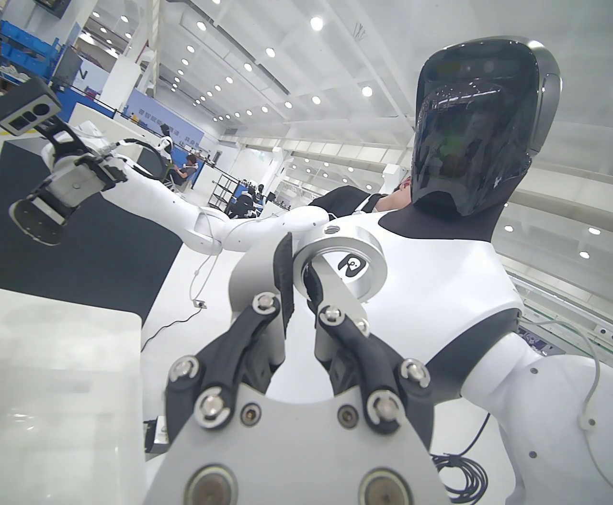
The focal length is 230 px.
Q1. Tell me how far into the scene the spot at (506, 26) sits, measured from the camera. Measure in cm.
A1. 268.3 cm.

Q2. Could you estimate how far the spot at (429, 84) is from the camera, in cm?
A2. 29.2 cm.

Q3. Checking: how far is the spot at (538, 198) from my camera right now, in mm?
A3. 4490 mm.

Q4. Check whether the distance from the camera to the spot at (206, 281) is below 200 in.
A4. Yes.

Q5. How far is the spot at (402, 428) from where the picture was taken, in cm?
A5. 5.4 cm.

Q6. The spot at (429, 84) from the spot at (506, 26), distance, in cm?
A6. 465.9 cm.

